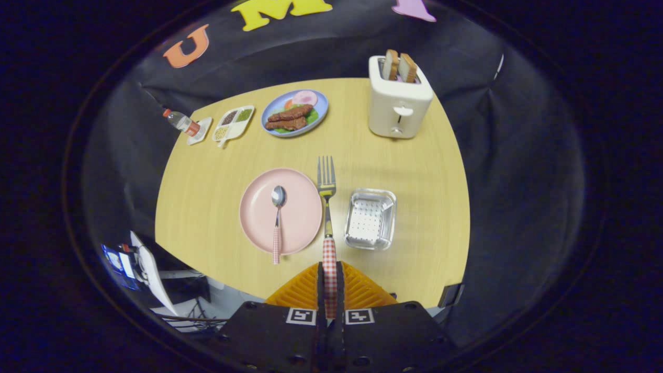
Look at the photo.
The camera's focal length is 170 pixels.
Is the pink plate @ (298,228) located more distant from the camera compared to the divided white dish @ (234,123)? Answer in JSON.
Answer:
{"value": false}
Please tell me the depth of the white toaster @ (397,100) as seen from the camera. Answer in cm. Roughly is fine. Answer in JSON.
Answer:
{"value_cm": 25}
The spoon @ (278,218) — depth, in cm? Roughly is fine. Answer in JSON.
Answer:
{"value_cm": 34}
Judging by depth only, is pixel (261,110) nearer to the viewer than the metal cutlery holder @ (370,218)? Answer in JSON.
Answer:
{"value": false}
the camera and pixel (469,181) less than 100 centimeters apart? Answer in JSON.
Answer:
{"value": true}
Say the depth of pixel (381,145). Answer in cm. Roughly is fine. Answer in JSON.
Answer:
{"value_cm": 39}
